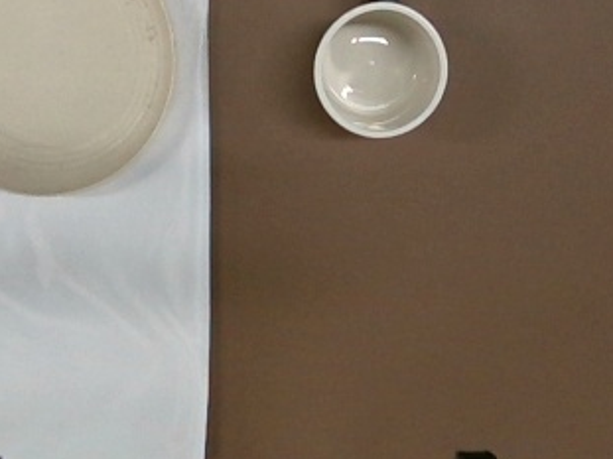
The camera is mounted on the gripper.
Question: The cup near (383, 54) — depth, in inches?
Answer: 24

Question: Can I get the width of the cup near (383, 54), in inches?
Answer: 4

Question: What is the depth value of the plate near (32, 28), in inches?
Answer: 24

